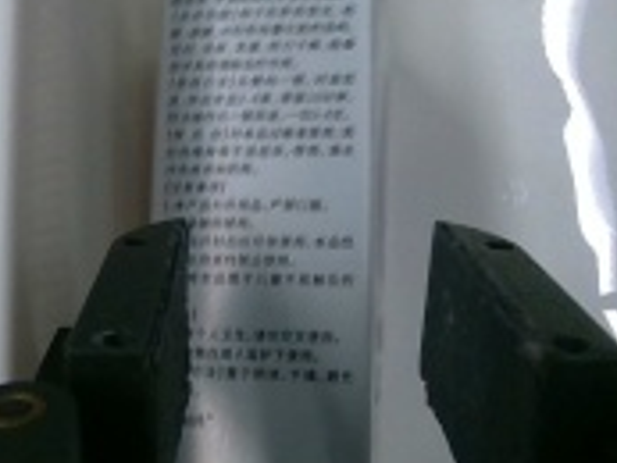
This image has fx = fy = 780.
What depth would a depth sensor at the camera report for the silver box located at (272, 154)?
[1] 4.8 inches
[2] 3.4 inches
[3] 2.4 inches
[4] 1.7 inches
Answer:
1
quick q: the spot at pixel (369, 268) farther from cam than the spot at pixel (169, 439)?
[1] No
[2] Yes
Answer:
2
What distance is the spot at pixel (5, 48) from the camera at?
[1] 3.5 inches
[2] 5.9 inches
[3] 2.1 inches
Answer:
1
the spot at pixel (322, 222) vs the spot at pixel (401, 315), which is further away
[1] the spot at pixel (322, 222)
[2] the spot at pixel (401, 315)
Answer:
2
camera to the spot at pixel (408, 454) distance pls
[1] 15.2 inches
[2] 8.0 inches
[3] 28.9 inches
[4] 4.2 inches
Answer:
2
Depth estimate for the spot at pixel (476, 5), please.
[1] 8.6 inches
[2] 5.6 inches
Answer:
1
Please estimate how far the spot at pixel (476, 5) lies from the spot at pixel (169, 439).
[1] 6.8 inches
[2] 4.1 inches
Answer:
1
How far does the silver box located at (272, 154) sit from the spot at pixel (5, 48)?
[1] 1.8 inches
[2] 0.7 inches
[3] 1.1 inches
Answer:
1
